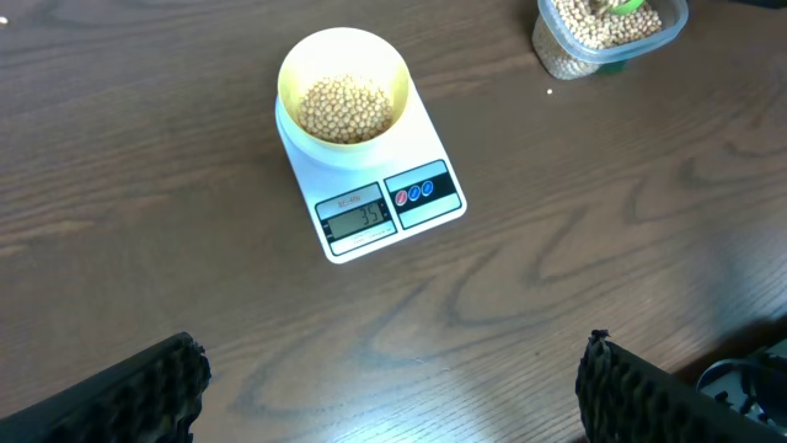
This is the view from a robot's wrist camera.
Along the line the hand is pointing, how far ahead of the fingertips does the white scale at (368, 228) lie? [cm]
27.9 centimeters
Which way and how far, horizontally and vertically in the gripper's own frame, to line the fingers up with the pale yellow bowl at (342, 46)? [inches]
Left by 2.0 inches / up by 2.2 inches
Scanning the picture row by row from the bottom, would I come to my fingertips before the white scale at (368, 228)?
Yes
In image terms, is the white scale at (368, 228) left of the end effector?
Yes
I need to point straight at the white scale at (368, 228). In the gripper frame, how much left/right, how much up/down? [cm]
Left by 2.8 centimeters / down by 10.6 centimeters
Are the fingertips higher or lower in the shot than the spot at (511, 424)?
Higher
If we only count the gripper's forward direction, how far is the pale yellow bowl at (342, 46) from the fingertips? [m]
0.341 meters
